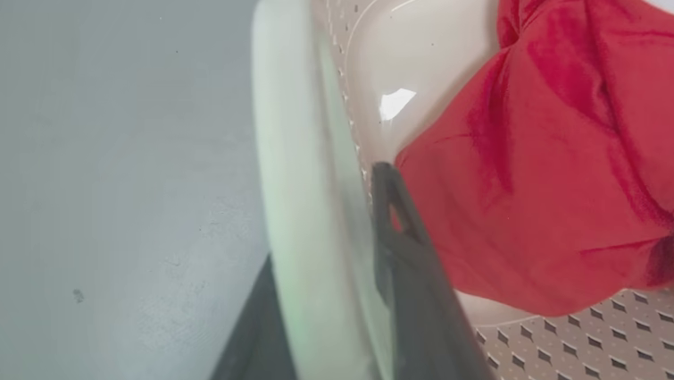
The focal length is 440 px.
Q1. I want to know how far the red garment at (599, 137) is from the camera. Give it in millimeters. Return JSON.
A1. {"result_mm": 216}

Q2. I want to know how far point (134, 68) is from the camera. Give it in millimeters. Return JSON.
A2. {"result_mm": 327}

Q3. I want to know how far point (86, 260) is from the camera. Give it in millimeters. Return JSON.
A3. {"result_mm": 327}

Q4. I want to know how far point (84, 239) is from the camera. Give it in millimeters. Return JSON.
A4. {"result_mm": 328}

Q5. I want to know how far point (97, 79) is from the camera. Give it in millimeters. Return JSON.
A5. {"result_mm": 334}

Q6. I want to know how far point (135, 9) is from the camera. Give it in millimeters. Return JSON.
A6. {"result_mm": 327}

